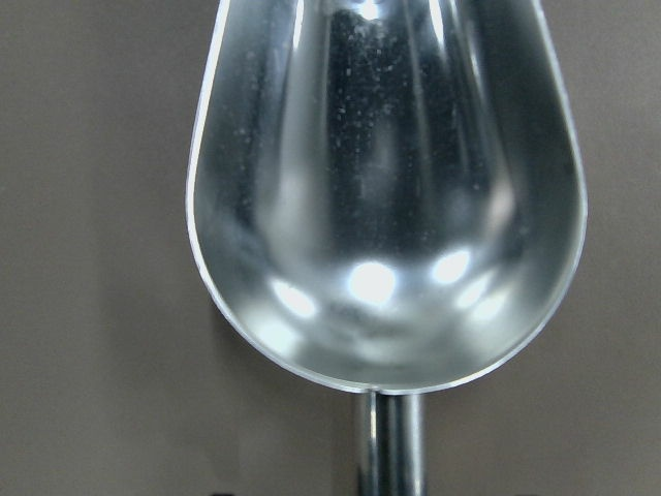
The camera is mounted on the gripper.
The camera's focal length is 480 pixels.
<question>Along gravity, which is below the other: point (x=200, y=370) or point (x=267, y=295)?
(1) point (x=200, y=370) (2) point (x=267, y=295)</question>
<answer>(1)</answer>
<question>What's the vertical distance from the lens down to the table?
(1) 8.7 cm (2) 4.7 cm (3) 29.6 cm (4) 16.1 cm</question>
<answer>(4)</answer>
